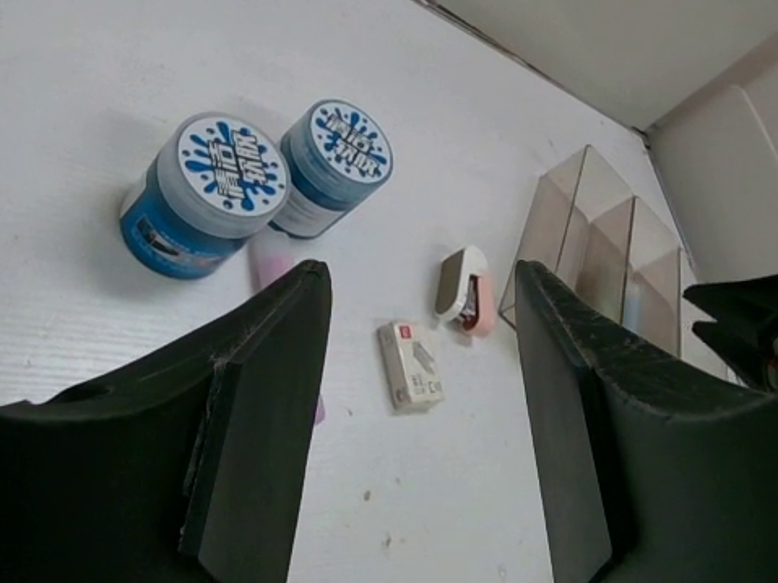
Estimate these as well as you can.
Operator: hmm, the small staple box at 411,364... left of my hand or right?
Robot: left
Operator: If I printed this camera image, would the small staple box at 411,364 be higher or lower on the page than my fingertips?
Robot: lower
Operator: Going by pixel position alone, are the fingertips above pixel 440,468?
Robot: yes
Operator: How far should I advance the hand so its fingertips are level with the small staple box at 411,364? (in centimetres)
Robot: 9.1 centimetres
